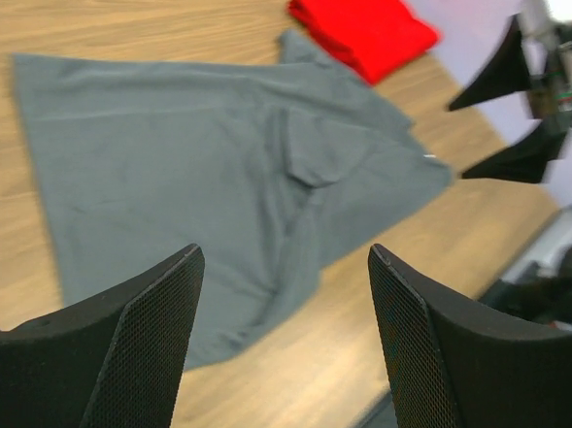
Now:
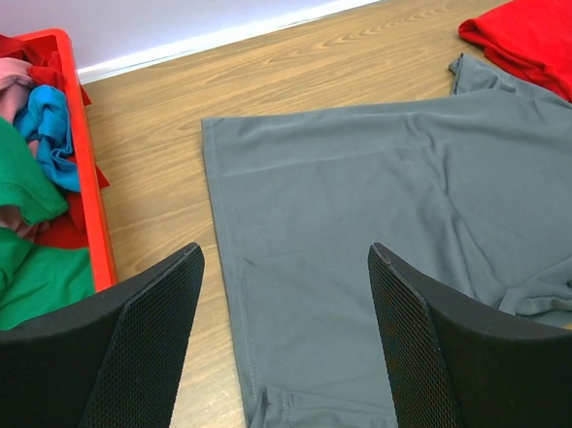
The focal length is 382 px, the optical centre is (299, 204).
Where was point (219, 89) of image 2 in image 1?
[33, 22]
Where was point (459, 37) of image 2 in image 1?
[287, 12]
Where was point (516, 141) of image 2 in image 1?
[326, 110]
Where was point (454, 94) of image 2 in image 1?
[281, 64]
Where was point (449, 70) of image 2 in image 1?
[277, 41]
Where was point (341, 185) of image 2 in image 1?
[174, 138]
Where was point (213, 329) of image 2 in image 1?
[36, 276]
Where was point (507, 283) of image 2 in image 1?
[312, 224]
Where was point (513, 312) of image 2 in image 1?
[315, 246]
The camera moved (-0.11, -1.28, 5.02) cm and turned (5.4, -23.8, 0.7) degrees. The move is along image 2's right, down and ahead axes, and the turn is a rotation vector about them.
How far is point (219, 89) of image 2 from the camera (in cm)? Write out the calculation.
In image 1: (33, 22)
Lens distortion: small
Without the rotation = (33, 22) rotated by (-5.4, 23.8, -0.7) degrees = (228, 92)
Parallax in x = 228 - 219 = 9 px, too small to triangulate
Depth by eye ≈ 53.6 cm
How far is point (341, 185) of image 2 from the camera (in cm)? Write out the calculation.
In image 1: (174, 138)
Lens distortion: small
Without the rotation = (174, 138) rotated by (-5.4, 23.8, -0.7) degrees = (337, 178)
Parallax in y = 178 - 185 = -7 px, too small to triangulate
Depth by eye ≈ 45.5 cm
